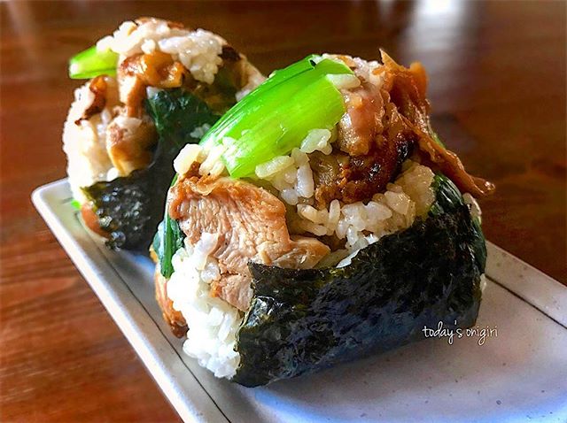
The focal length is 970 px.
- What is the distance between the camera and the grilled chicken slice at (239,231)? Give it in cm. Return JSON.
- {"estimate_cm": 24.7}
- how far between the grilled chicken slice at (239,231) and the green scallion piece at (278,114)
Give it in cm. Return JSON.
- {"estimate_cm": 3.1}
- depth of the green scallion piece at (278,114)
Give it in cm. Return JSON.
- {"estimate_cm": 24.7}
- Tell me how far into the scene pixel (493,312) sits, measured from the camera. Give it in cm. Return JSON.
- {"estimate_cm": 27.7}
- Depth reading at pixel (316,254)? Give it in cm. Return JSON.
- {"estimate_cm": 24.2}
